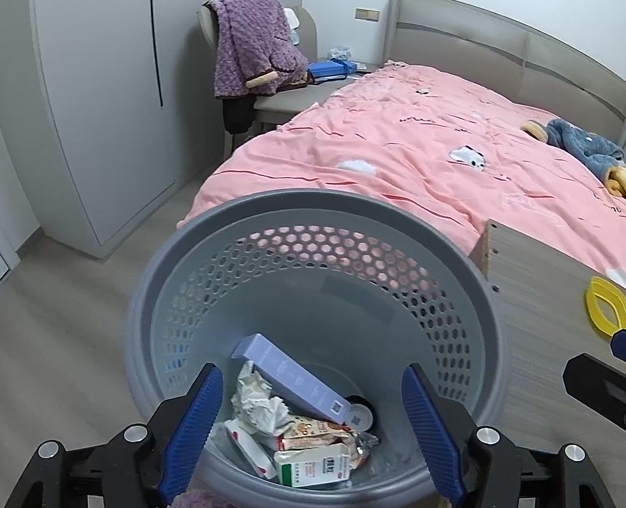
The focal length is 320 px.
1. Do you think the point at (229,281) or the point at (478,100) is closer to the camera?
The point at (229,281)
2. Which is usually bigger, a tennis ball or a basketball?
A basketball
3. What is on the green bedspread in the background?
The bedspread is pink, not green, and a blue and tan item of fabric is lying on it.
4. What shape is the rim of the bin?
Round
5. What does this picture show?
A robot gripper is held over a grey bin with some rubbish in it, in a bedroom with a bed behind.
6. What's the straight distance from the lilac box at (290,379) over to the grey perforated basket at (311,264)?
~12.6 cm
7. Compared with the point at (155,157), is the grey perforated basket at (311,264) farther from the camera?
No
